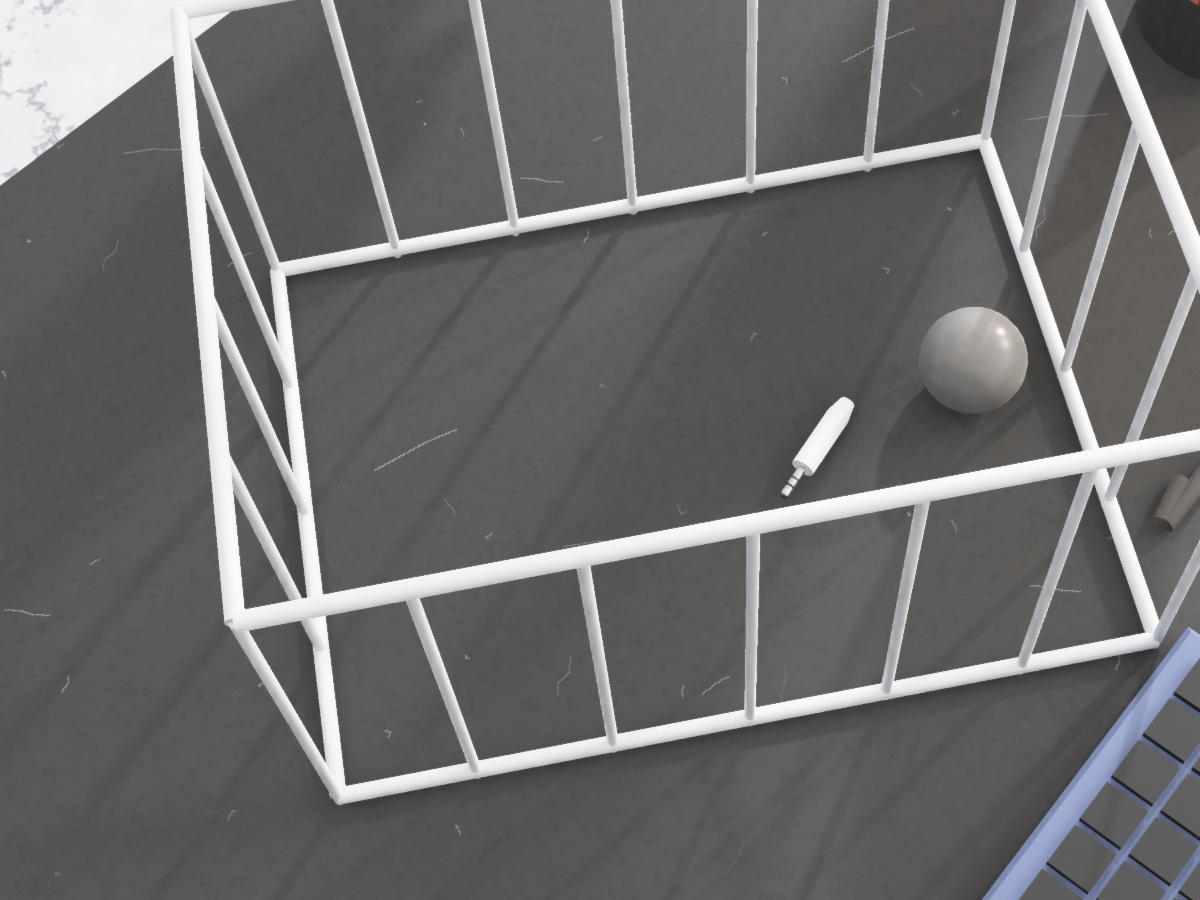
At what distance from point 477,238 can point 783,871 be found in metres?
0.283

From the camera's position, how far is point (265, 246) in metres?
0.749

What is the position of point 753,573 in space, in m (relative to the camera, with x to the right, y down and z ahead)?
(0.045, 0.036, 0.554)

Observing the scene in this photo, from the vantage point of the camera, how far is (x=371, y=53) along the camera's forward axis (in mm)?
823

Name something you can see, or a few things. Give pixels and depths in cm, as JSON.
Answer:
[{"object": "ball", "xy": [973, 360], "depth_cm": 69.0}]

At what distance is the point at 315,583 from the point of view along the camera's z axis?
0.698 metres

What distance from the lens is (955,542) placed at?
69.7 cm

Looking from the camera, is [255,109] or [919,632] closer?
[919,632]

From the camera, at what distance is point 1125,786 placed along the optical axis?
24.97 inches

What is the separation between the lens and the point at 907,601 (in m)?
0.594

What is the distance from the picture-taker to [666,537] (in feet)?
1.726

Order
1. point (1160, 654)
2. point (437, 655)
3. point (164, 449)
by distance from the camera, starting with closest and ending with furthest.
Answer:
point (437, 655) < point (1160, 654) < point (164, 449)

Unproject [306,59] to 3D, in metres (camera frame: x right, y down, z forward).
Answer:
(-0.127, -0.169, 0.823)

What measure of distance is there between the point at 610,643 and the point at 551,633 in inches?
0.86

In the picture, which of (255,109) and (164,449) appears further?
(255,109)

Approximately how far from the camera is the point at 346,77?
0.671 metres

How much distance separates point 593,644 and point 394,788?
0.396 feet

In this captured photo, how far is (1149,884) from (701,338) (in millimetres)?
264
